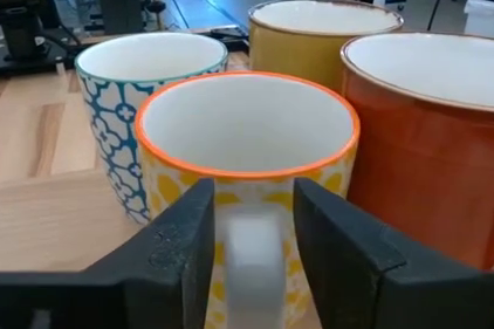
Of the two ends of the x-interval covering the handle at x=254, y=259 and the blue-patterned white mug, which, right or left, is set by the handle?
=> right
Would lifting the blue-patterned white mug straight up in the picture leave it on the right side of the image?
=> no
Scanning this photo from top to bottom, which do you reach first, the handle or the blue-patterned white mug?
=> the blue-patterned white mug
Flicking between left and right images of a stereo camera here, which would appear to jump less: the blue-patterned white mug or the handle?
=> the blue-patterned white mug
